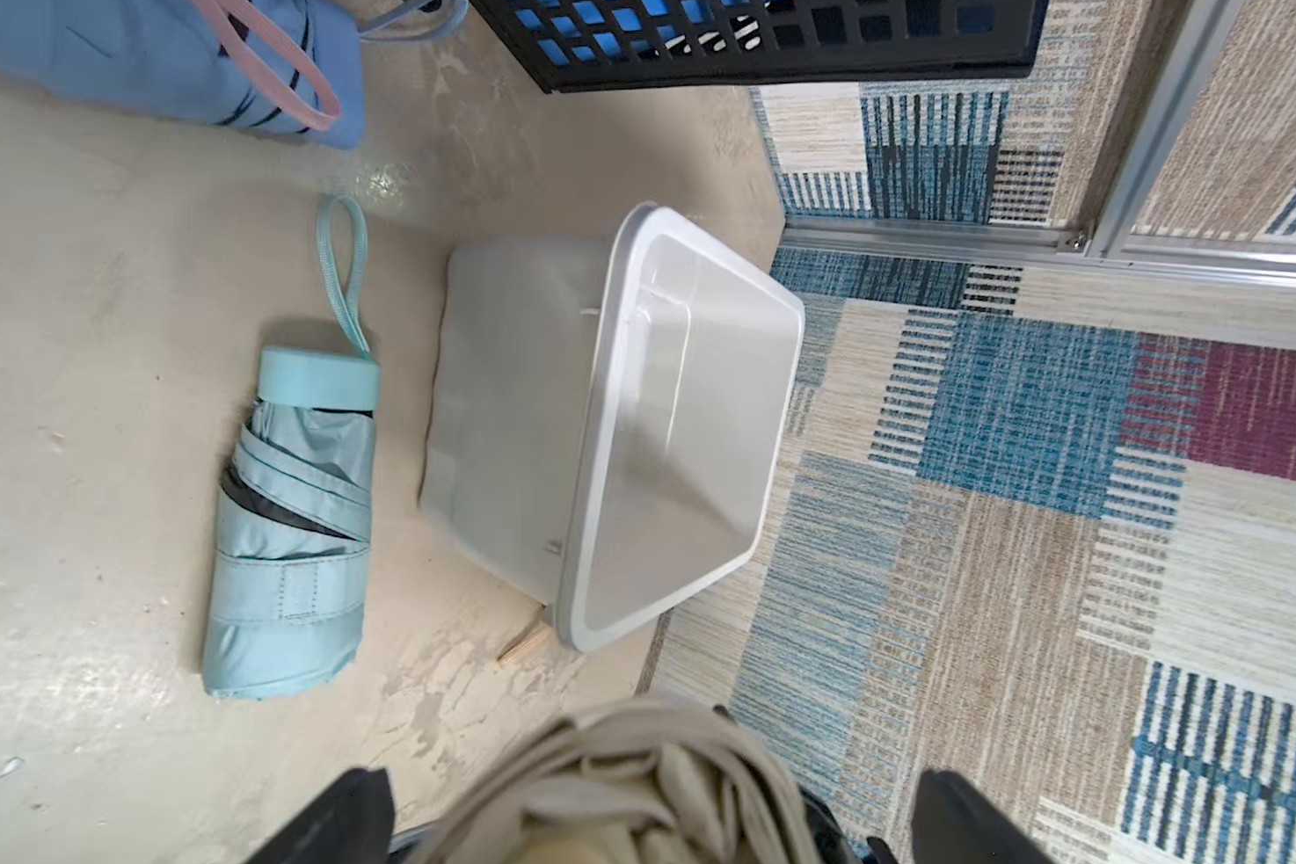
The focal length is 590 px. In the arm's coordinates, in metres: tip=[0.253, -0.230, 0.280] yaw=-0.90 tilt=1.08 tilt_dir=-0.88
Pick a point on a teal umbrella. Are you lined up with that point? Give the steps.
Teal umbrella: pixel (295, 528)
Spot straight below the gripper: (3, 456)
Gap right in the picture ≈ 0.070 m
Gap up in the picture ≈ -0.056 m
Picture right, in the arm's axes = (cos(yaw), sin(yaw)) = (cos(-0.90), sin(-0.90)) = (0.622, -0.783)
Picture up, in the arm's axes = (-sin(yaw), cos(yaw)) = (0.783, 0.622)
Move = gap right × picture right + gap up × picture up = 0.070 × (0.622, -0.783) + (-0.056) × (0.783, 0.622) = (0.000, -0.090) m
Target = tip + move = (0.253, -0.230) + (0.000, -0.090) = (0.253, -0.320) m
Distance to move = √(0.000² + (-0.090)²) = 0.090 m
Lined up (within 0.02 m)? 0.090 ≥ 0.02, so no
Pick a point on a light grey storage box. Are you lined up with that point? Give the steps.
Light grey storage box: pixel (600, 463)
Spot straight below the gripper: (3, 456)
Gap right in the picture ≈ 0.149 m
Gap up in the picture ≈ -0.031 m
Picture right, in the arm's axes = (cos(yaw), sin(yaw)) = (cos(-0.90), sin(-0.90)) = (0.622, -0.783)
Picture up, in the arm's axes = (-sin(yaw), cos(yaw)) = (0.783, 0.622)
Move = gap right × picture right + gap up × picture up = 0.149 × (0.622, -0.783) + (-0.031) × (0.783, 0.622) = (0.068, -0.136) m
Target = tip + move = (0.253, -0.230) + (0.068, -0.136) = (0.321, -0.366) m
Distance to move = √(0.068² + (-0.136)²) = 0.152 m
Lined up (within 0.02 m)? 0.152 ≥ 0.02, so no
